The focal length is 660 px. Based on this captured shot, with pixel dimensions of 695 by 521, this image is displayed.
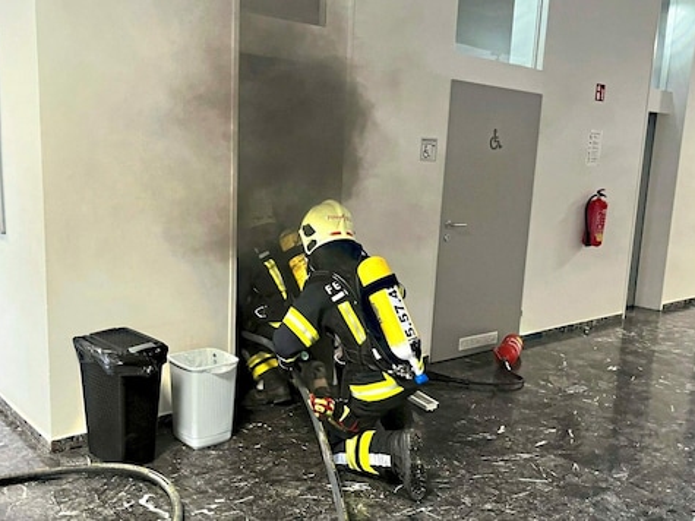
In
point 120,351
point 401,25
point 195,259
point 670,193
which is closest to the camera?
point 120,351

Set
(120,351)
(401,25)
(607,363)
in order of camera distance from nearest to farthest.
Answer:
(120,351)
(401,25)
(607,363)

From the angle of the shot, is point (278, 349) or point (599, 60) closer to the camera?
point (278, 349)

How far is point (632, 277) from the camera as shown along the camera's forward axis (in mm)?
6588

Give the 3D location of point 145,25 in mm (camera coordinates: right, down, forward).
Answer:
(-883, -1027, 2882)

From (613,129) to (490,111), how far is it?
1.59m

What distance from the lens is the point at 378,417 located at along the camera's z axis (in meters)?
2.90

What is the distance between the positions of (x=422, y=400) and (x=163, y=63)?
2.25 meters

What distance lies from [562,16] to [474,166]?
4.56 feet

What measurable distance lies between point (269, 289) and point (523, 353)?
7.53ft

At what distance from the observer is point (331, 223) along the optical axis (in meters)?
2.97

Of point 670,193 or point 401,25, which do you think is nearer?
point 401,25

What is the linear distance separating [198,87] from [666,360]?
3865 millimetres

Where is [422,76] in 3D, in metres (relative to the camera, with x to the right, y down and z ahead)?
(0.46, -1.14, 4.10)

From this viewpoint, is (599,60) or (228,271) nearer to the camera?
(228,271)

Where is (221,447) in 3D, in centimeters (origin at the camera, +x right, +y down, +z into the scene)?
(-59, 87, 308)

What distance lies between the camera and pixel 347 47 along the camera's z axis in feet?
12.3

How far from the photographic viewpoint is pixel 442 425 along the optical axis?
3487 mm

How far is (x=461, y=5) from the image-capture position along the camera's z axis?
4.40 meters

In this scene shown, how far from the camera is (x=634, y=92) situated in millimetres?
5640

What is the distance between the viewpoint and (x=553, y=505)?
270 centimetres

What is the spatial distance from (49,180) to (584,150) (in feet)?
13.6

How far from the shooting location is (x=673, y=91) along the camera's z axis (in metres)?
6.22
